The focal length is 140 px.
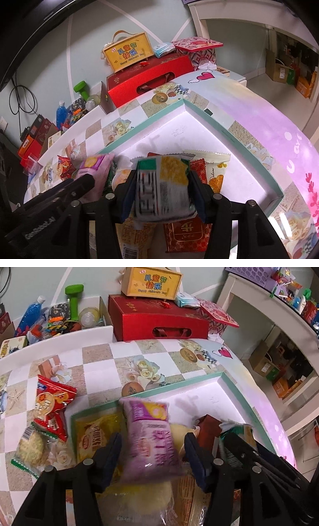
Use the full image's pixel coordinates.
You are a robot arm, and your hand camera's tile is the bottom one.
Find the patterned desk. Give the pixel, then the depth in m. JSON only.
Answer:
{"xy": [98, 362], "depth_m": 0.239}

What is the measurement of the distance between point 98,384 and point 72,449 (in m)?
0.115

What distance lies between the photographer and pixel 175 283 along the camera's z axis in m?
0.397

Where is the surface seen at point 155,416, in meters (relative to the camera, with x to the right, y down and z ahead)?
(-0.005, 0.020, 0.138)

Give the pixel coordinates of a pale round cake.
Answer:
[32, 447]

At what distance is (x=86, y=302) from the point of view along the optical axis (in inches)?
15.51

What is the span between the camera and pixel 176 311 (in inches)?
16.38

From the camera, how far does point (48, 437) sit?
0.143 m

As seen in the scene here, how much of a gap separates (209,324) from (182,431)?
0.540 metres

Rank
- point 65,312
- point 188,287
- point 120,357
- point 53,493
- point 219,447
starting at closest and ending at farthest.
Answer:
1. point 53,493
2. point 219,447
3. point 120,357
4. point 65,312
5. point 188,287

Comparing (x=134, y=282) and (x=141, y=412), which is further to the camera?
(x=134, y=282)

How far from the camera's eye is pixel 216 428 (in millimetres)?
188

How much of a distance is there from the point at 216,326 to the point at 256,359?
1.157m

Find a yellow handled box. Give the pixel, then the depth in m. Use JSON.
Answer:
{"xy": [152, 282], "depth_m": 0.373}

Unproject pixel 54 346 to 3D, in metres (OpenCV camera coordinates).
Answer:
(-0.225, -0.110, 0.222)

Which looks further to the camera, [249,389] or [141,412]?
[249,389]

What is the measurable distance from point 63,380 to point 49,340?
0.112 metres

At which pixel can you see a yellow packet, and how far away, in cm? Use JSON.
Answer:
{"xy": [93, 436], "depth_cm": 12.2}

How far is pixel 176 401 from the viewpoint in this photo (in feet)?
0.765

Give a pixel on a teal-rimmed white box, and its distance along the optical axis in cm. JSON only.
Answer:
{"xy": [236, 389], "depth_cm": 25.0}

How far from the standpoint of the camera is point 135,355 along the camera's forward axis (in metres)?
0.273

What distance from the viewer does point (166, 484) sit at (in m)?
0.124

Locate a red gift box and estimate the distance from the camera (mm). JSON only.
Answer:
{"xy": [157, 319], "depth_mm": 360}
